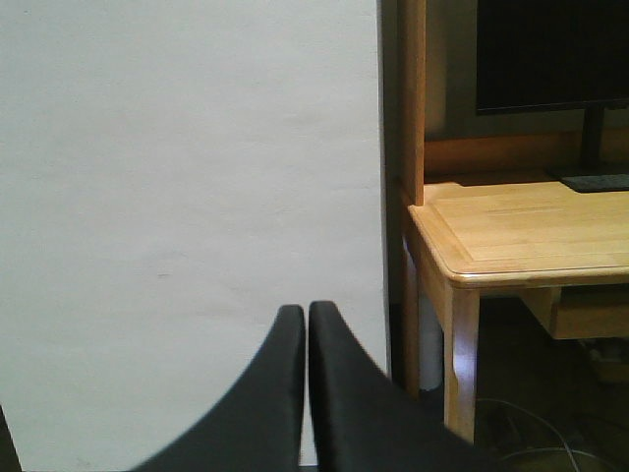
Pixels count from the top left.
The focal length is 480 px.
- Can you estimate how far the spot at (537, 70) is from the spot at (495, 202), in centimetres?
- About 25.7 centimetres.
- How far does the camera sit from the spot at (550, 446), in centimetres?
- About 128.8 centimetres.
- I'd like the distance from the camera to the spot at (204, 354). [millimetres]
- About 1046 millimetres.
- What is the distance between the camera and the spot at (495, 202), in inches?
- About 36.0 inches.
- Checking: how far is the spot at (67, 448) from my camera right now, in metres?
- About 1.138 metres.
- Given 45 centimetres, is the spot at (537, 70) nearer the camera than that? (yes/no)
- No.
